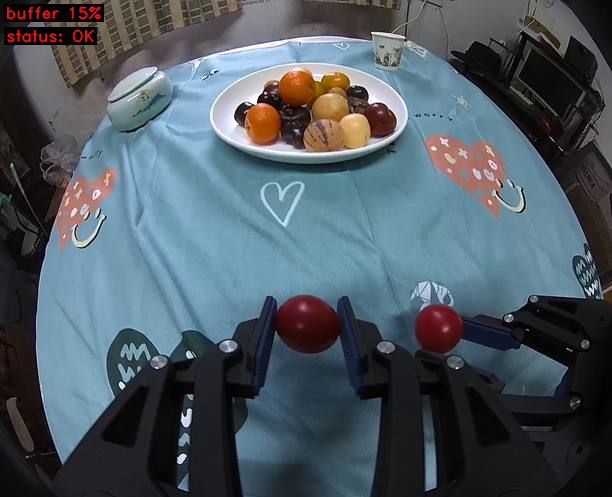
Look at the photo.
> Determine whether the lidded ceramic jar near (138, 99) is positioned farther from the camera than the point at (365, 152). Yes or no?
Yes
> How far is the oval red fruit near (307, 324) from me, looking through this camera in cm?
10.2
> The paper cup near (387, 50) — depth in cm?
32.8
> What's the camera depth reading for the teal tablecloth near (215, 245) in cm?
20.0
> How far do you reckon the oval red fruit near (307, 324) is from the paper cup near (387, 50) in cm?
50.1
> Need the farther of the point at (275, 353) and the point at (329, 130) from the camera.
point at (329, 130)
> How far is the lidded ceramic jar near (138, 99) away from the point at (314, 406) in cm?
47.0
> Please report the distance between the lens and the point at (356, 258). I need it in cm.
19.4
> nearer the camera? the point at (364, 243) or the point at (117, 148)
point at (364, 243)
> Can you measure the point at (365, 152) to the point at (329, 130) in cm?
4.0
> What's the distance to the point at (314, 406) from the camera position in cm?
14.1
